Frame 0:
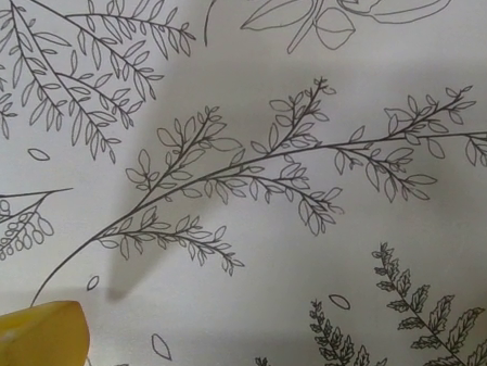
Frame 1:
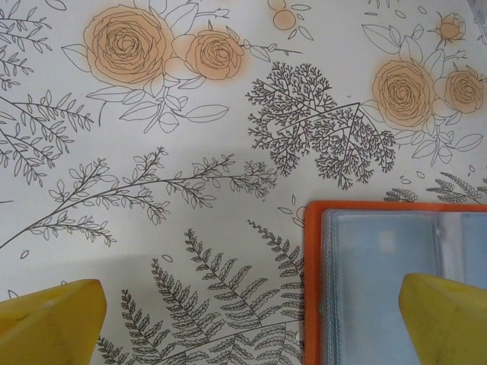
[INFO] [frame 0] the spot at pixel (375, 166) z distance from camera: 0.094 metres
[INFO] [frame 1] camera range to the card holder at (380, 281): 0.140 metres
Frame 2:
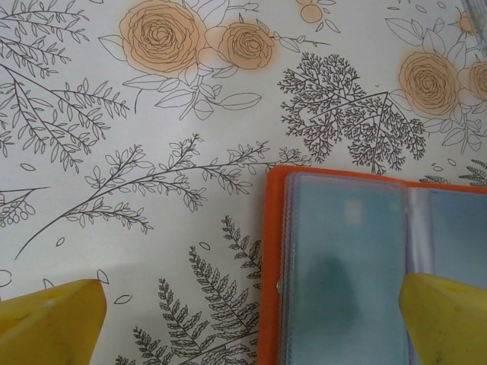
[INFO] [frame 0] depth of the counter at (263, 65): 0.098 metres
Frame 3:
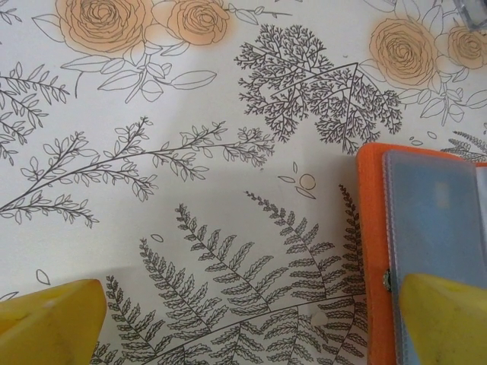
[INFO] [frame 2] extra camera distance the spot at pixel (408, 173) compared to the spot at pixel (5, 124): 0.033 metres
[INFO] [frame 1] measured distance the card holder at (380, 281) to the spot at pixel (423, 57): 0.130 metres
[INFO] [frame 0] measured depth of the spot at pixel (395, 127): 0.093 metres
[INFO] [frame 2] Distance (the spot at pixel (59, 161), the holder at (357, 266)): 0.133 metres
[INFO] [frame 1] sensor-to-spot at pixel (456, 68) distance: 0.175 metres
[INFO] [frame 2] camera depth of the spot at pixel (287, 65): 0.152 metres
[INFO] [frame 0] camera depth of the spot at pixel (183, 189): 0.102 metres
